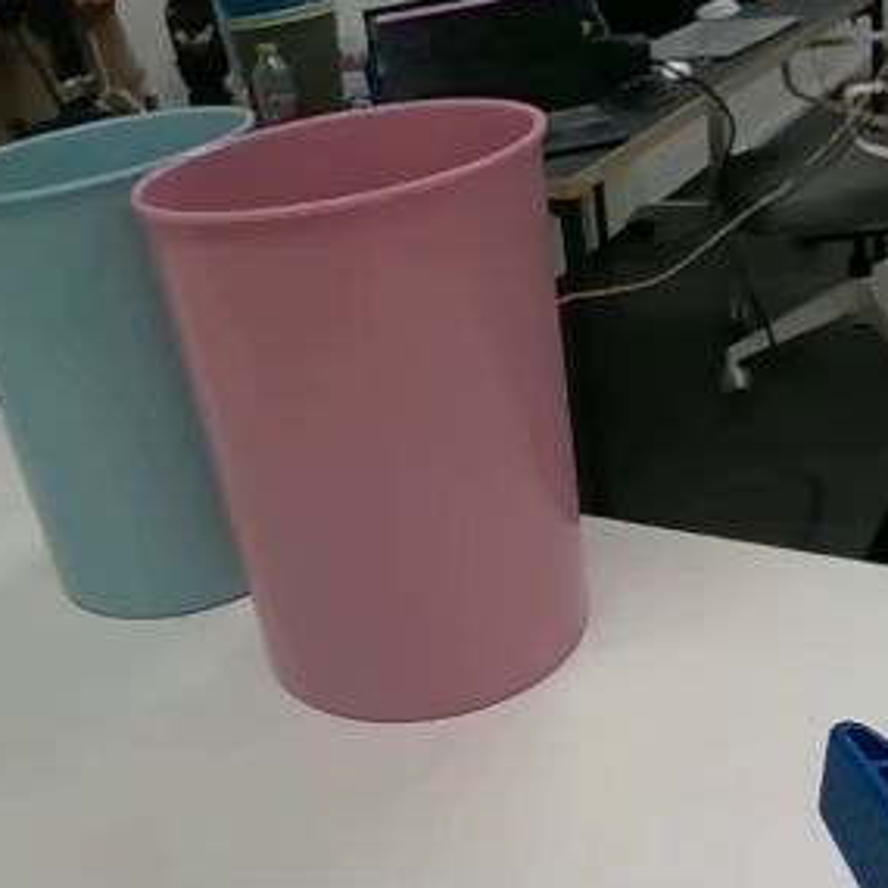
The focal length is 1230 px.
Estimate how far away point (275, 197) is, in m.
0.549
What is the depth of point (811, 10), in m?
2.165
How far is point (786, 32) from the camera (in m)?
1.988
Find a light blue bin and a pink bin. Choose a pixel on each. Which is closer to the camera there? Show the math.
Light blue bin: pixel (70, 325), depth ~ 53.6 cm
Pink bin: pixel (378, 359), depth ~ 43.0 cm
Comparison: 43.0 < 53.6
Closer to the camera: pink bin
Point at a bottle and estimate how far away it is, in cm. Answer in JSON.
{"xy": [269, 66], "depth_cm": 158.1}
